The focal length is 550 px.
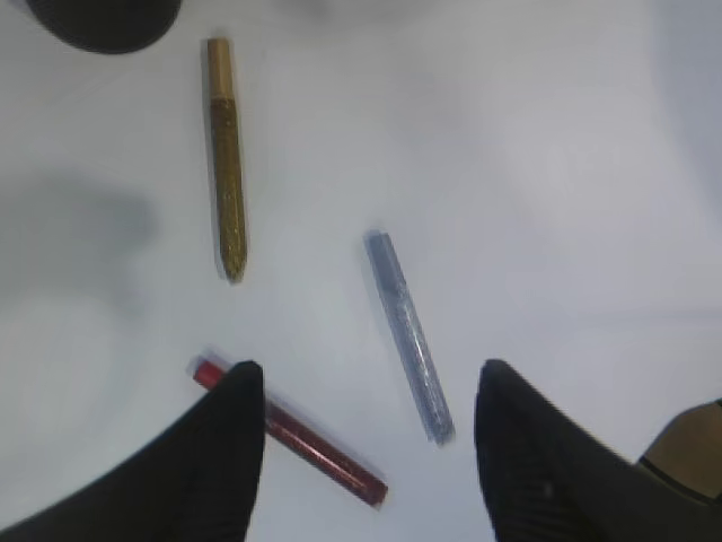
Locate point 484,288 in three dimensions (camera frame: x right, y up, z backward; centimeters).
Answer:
(7.8, -2.3, -35.3)

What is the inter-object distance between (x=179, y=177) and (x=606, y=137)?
0.279 meters

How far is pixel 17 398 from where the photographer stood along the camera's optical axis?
0.919ft

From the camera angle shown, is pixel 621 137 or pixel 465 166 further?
pixel 621 137

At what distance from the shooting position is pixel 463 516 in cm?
34.5

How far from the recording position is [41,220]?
285 millimetres

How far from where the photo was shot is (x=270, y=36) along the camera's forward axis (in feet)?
1.049

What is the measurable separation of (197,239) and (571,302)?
24.1 cm

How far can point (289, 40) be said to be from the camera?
32.3 centimetres

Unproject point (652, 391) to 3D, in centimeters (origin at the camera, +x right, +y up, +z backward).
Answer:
(20.1, -9.5, -38.7)

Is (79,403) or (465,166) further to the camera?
(465,166)

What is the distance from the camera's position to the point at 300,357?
1.049ft

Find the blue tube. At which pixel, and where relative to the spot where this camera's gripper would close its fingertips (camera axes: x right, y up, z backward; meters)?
[406, 334], offset (0.025, -0.017, -0.213)

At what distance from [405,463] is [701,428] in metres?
0.224

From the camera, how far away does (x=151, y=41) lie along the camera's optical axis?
29.9 cm

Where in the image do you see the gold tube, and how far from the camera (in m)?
(226, 158), 0.300 m

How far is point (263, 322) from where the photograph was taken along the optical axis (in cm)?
31.4

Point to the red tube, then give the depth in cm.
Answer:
[290, 431], 30.8 cm

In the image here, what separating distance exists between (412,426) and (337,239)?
12.2cm

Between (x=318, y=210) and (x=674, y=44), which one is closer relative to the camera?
(x=318, y=210)
